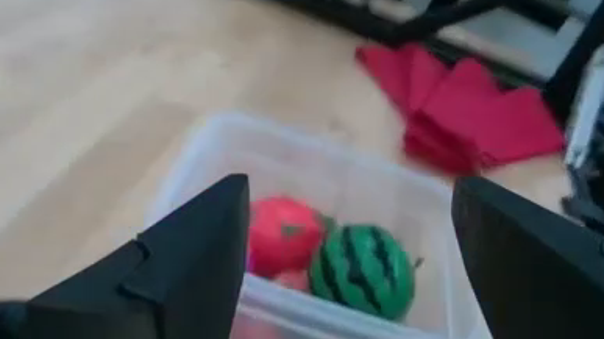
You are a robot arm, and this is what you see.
the green striped ball lateral side: right
estimated depth of the red cloth seen at (467, 146): 458 mm
the large red fruit seen at (286, 222) lateral offset from jaws: left by 25 mm
